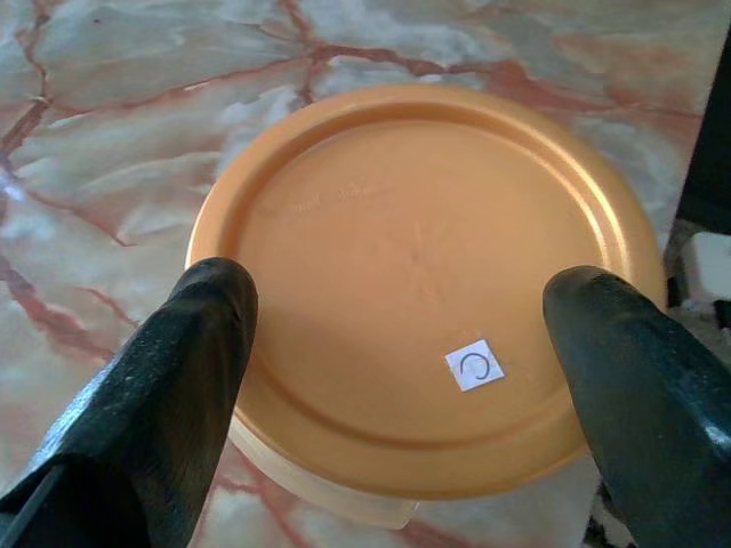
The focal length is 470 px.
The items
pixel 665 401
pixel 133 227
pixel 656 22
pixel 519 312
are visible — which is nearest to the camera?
pixel 665 401

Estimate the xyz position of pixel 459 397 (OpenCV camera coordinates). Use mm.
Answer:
(20, 27, 101)

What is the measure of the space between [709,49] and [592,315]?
0.308 metres

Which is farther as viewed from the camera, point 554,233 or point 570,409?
point 554,233

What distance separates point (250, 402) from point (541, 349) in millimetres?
67

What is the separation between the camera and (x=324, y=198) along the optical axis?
0.428 ft

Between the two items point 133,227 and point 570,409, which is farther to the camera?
point 133,227

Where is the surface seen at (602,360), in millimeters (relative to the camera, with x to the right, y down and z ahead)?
(39, 15, 77)

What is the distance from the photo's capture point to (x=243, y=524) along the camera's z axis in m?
0.152

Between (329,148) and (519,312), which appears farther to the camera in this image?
(329,148)

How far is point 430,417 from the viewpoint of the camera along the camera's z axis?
99 mm

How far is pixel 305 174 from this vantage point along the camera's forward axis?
13.4 cm

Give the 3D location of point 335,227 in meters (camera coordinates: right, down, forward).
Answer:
(-0.010, -0.012, 0.126)

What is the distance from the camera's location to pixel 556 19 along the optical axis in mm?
301

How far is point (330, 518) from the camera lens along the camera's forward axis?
15.2 cm

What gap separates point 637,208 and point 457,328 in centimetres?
6.1

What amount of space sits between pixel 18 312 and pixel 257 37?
8.00 inches

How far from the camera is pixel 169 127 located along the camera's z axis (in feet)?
0.792

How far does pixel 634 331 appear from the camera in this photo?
0.072m

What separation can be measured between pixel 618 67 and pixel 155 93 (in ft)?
0.899

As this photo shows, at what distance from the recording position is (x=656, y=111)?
0.258 metres

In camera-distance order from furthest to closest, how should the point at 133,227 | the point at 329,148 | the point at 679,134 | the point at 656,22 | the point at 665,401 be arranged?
the point at 656,22, the point at 679,134, the point at 133,227, the point at 329,148, the point at 665,401
